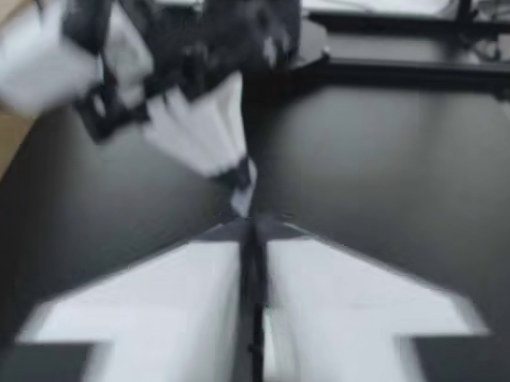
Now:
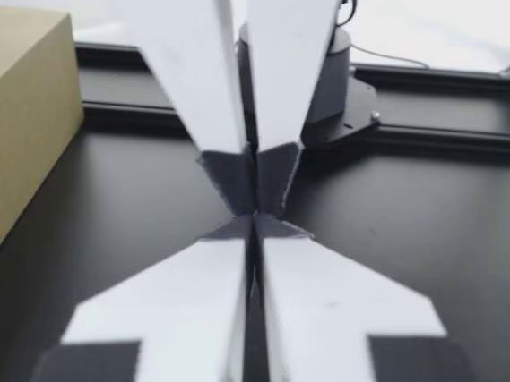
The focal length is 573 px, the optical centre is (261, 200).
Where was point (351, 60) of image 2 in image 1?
[303, 5]
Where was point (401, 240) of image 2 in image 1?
[348, 148]
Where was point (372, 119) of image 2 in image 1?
[323, 53]
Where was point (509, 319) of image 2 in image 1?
[433, 201]
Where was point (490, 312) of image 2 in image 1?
[419, 196]
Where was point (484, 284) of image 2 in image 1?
[415, 177]
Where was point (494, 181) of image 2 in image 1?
[426, 101]
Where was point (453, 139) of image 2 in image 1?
[393, 68]
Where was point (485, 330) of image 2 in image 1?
[414, 208]
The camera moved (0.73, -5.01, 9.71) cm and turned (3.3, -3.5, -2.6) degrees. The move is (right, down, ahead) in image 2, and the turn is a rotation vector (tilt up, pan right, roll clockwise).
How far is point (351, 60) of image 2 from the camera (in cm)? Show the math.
Match in image 1: (303, 5)
Lens distortion: small
Without the rotation = (303, 5) rotated by (-3.3, 3.5, 2.6) degrees = (345, 43)
Disparity in y = 43 - 60 = -17 px
Pixels from centre = 43 - 200 = -157 px
Depth = (focal length * move down - pixels from centre * move ahead) / disparity = (573 * (-5.01) - (-157) * 9.71) / (-17) = (-2870.73 - (-1524.47)) / (-17) = -1346.26 / (-17) = 79.2 cm
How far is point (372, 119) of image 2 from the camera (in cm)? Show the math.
Match in image 1: (323, 53)
Lens distortion: small
Without the rotation = (323, 53) rotated by (-3.3, 3.5, 2.6) degrees = (364, 90)
Disparity in y = 90 - 119 = -29 px
Pixels from centre = 90 - 200 = -110 px
Depth = (focal length * move down - pixels from centre * move ahead) / disparity = (573 * (-5.01) - (-110) * 9.71) / (-29) = (-2870.73 - (-1068.1)) / (-29) = -1802.63 / (-29) = 62.2 cm
